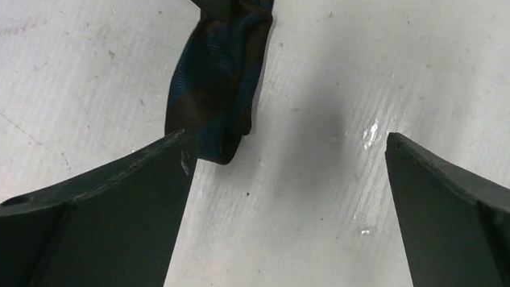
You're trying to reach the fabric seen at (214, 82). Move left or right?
left

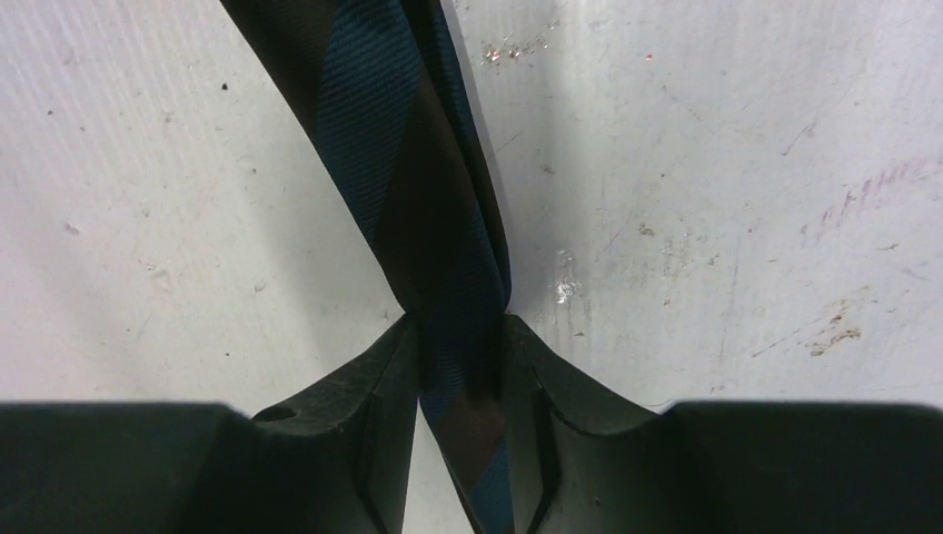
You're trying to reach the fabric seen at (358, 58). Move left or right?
left

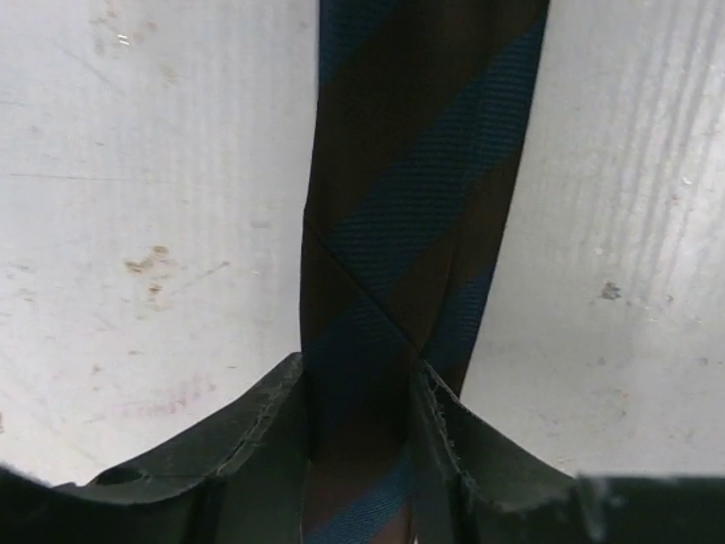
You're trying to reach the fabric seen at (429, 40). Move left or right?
right

